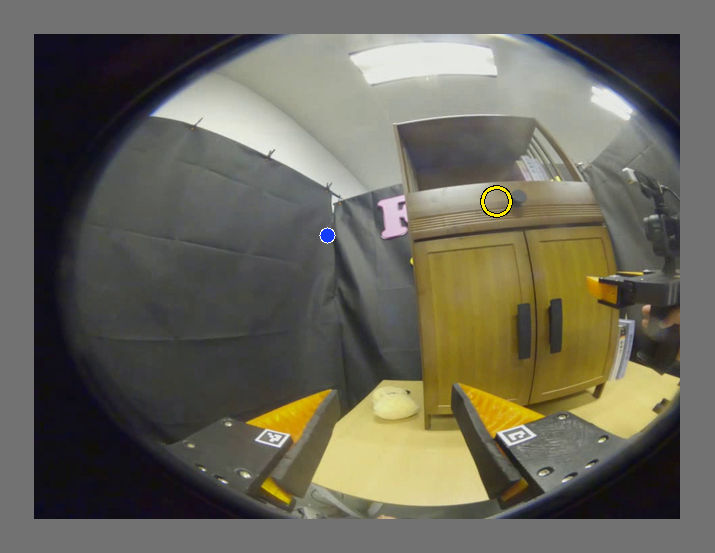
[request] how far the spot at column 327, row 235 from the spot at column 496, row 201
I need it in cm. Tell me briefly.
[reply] roughly 121.2 centimetres
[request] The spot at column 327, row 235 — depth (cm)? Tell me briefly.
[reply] Approximately 147.1 centimetres.
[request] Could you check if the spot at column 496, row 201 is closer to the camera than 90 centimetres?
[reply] Yes
